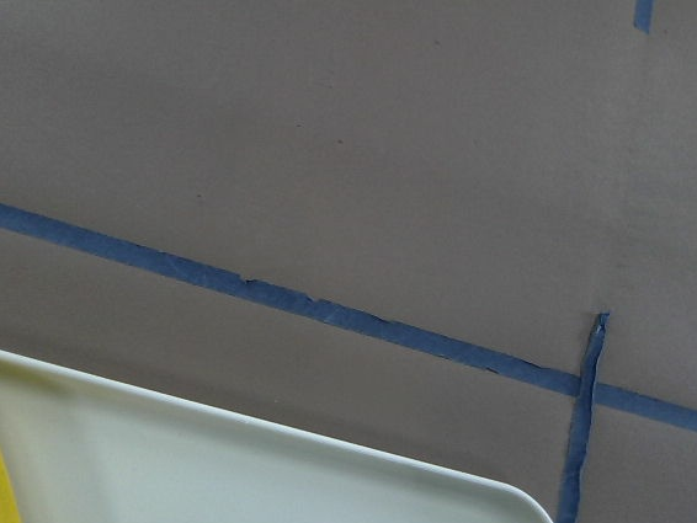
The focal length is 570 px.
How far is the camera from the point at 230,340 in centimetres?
24.6

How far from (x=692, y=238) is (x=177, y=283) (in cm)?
25.8

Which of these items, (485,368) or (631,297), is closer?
(485,368)

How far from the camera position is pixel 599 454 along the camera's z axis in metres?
0.260

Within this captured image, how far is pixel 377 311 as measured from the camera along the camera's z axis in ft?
0.851

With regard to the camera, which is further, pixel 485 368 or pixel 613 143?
pixel 613 143

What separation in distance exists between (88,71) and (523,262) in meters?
0.223

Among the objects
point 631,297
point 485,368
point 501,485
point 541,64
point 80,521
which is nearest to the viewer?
point 80,521

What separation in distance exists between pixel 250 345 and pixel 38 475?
9.4 centimetres

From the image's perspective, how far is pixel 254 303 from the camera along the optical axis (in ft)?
0.825

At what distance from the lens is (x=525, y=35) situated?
30.9 cm

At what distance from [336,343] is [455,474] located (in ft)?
0.242

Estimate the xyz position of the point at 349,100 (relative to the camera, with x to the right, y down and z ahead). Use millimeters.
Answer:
(0, -79, 283)

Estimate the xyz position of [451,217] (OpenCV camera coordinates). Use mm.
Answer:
(50, -21, 276)

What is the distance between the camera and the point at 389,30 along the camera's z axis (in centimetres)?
29.6

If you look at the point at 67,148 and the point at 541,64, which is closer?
the point at 67,148

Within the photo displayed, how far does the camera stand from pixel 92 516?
219 mm

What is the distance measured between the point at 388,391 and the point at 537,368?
2.84 inches

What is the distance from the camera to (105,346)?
0.237m

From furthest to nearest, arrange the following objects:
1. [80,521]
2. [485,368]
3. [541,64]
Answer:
[541,64], [485,368], [80,521]

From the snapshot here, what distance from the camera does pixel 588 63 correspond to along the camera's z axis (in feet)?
1.021

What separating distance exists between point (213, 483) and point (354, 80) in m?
0.196

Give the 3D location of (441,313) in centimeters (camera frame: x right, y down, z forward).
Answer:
(4.3, 2.4, 26.4)
